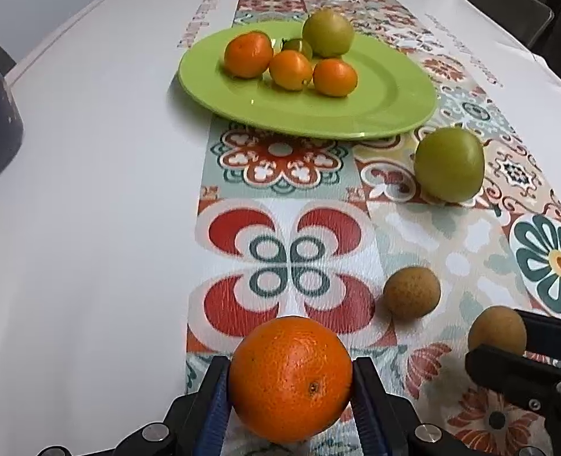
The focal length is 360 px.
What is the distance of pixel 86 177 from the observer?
0.700ft

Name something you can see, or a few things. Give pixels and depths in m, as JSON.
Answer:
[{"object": "large orange", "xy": [290, 387], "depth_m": 0.093}, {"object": "green apple", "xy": [448, 162], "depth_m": 0.190}, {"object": "green plate", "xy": [382, 107], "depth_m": 0.266}]

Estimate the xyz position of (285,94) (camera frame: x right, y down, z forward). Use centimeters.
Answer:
(0.3, -10.8, 27.3)

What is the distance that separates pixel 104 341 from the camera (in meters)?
0.148

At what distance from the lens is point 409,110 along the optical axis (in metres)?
0.256

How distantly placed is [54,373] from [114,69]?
297mm

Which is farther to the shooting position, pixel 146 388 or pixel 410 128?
pixel 410 128

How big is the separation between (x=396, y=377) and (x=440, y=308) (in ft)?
0.153

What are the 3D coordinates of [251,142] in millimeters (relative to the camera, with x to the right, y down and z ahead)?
(-20, -59, 239)

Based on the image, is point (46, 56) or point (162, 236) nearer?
point (162, 236)

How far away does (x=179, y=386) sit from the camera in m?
0.139

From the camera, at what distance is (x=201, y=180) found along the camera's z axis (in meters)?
0.214

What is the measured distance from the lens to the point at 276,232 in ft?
0.632

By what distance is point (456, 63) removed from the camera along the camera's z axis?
1.263 feet

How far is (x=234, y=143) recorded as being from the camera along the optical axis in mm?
237

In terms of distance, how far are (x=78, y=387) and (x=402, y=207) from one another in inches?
8.02

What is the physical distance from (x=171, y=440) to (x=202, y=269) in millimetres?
110

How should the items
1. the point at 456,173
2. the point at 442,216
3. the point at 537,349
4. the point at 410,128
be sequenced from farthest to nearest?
the point at 410,128, the point at 442,216, the point at 456,173, the point at 537,349
